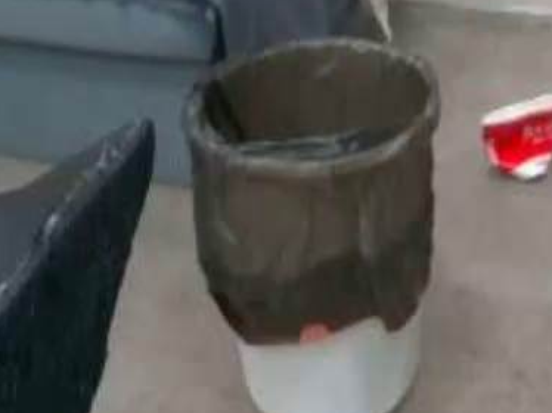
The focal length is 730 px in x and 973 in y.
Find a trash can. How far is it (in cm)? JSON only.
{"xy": [334, 291], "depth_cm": 64.4}
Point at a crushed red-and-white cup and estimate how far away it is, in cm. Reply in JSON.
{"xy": [526, 129], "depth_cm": 107.3}
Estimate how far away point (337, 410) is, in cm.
68.4
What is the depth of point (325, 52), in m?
0.80
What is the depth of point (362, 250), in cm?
63.6
